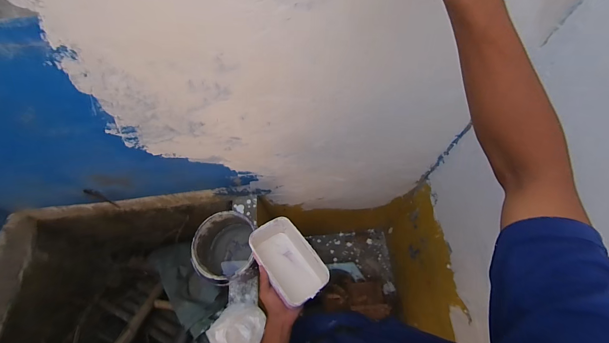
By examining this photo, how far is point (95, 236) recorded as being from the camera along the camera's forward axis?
1.33 m

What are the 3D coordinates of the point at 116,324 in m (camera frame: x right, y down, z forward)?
(-0.895, 0.726, 1.260)

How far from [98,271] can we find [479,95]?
1.59 metres

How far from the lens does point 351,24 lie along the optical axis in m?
0.41

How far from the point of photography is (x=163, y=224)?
1.25 m

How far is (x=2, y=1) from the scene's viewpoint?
345 millimetres

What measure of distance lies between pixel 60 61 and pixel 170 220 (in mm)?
939

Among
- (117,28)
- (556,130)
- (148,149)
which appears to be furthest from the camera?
(148,149)

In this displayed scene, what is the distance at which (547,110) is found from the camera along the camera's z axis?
274 mm

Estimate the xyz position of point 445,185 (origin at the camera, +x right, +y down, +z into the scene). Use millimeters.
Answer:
(466, 47, 874)

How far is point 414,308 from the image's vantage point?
125.8 cm

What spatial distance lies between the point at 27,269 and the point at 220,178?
0.84 meters

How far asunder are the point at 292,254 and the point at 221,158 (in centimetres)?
32.3

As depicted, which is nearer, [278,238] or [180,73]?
[180,73]

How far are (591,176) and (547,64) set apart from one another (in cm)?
20.6

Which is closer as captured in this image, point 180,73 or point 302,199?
point 180,73

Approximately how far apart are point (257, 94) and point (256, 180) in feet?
1.35

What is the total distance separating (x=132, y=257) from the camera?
152.1cm

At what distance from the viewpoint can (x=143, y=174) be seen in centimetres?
81.0

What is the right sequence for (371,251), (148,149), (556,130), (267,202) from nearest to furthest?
(556,130)
(148,149)
(267,202)
(371,251)

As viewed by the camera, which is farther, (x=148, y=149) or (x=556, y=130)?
(x=148, y=149)

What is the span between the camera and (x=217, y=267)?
864 mm

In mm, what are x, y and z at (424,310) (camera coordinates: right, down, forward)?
(521, 606, 1151)
